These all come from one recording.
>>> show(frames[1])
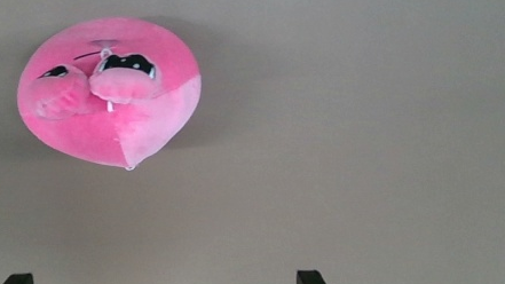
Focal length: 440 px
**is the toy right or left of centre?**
left

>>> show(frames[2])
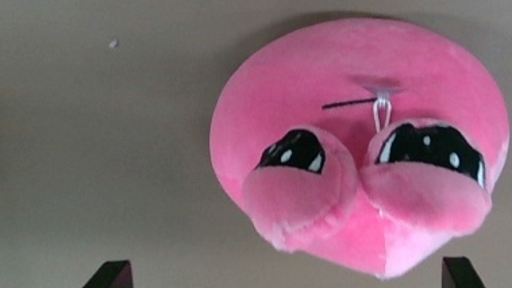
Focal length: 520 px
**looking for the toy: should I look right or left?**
right

